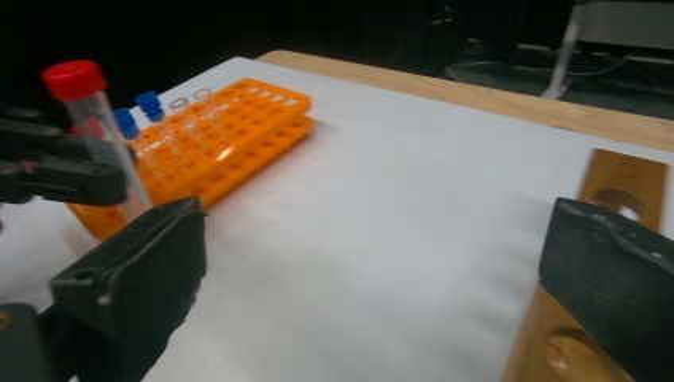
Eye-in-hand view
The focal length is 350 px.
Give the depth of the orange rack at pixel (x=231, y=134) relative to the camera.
13.6 inches.
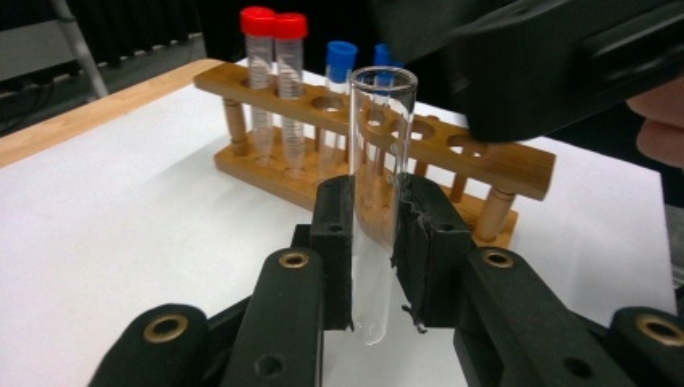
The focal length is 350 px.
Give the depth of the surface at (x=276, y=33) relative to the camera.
8.3 inches.
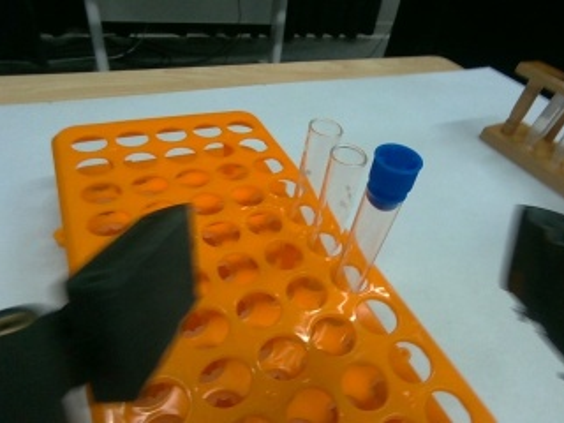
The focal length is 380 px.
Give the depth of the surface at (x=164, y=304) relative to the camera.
3.1 inches.
